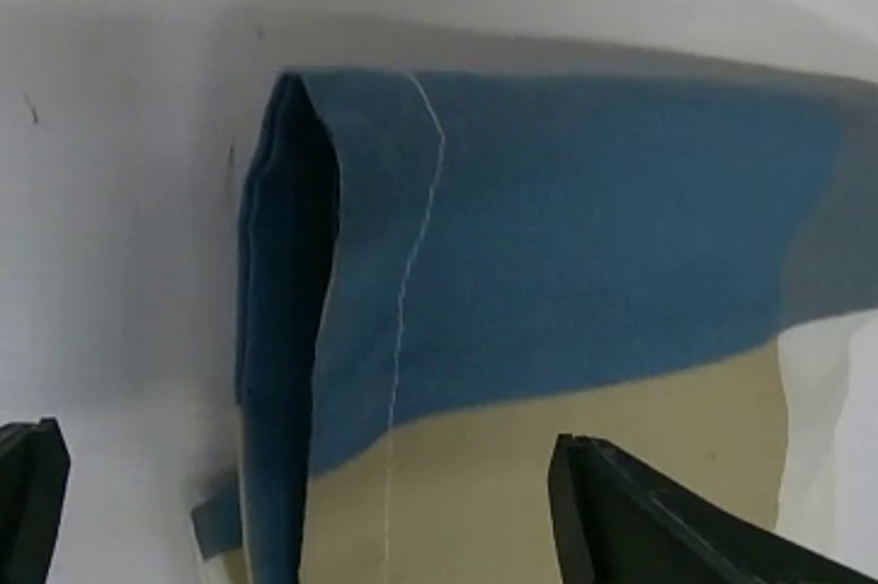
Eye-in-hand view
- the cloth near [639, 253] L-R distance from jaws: 0.072 meters to the right
